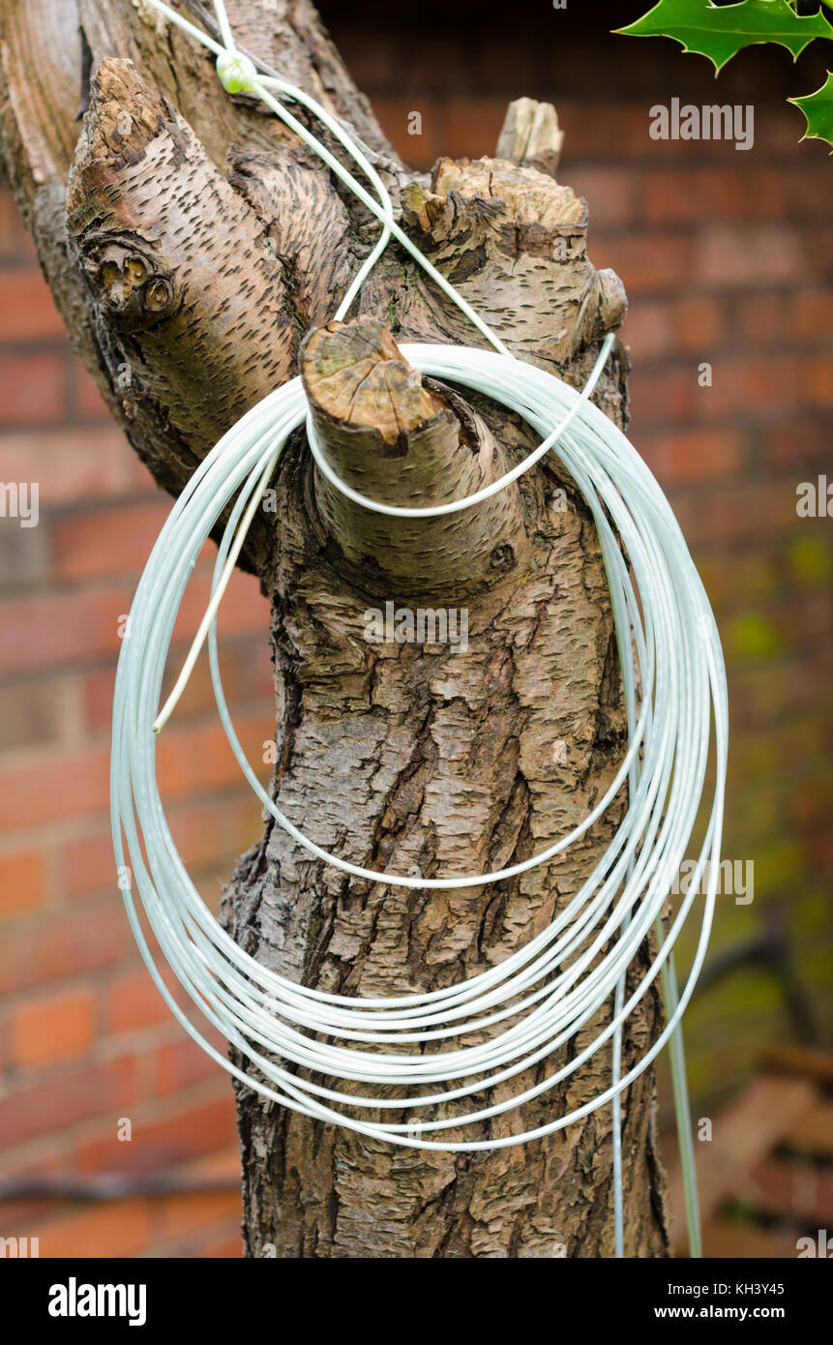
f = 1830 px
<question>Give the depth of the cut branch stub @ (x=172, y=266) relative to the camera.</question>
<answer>The camera sees the cut branch stub @ (x=172, y=266) at a depth of 65.7 cm.</answer>
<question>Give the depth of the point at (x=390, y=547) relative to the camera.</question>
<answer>The camera sees the point at (x=390, y=547) at a depth of 65.6 cm.</answer>
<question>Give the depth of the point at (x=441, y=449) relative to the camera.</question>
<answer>The camera sees the point at (x=441, y=449) at a depth of 63.3 cm.</answer>
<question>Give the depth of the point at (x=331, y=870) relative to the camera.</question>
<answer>The camera sees the point at (x=331, y=870) at a depth of 70.7 cm.</answer>
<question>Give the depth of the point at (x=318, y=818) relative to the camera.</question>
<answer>The camera sees the point at (x=318, y=818) at a depth of 70.6 cm.</answer>
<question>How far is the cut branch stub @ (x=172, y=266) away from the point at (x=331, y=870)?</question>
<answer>The real-world distance between the cut branch stub @ (x=172, y=266) and the point at (x=331, y=870) is approximately 23.4 cm.</answer>
